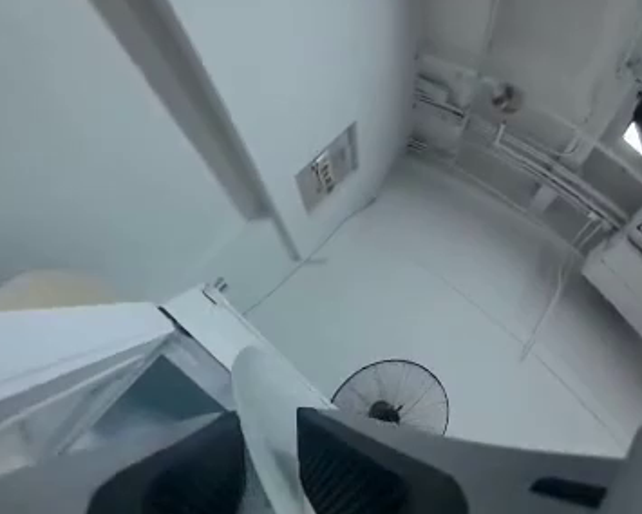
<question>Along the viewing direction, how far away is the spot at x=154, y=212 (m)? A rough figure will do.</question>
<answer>About 1.10 meters</answer>
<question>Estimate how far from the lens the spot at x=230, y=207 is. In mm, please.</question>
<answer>About 1465 millimeters</answer>
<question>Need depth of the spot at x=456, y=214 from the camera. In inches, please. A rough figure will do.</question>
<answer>About 91 inches</answer>
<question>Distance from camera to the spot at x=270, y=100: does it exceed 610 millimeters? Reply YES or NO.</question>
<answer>YES</answer>
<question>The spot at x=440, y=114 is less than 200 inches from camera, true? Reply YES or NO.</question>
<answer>YES</answer>
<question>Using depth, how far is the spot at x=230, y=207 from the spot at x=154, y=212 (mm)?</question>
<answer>About 452 millimeters</answer>
